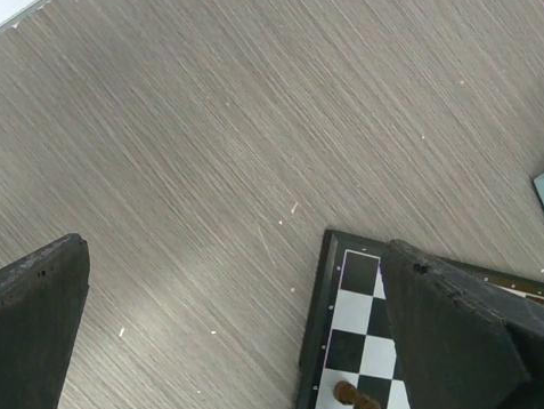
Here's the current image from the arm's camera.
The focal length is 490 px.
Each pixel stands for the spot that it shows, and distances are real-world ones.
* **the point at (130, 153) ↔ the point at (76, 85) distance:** 64 mm.
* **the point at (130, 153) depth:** 366 mm.
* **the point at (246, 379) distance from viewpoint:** 390 mm.
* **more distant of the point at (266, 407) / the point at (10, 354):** The point at (266, 407).
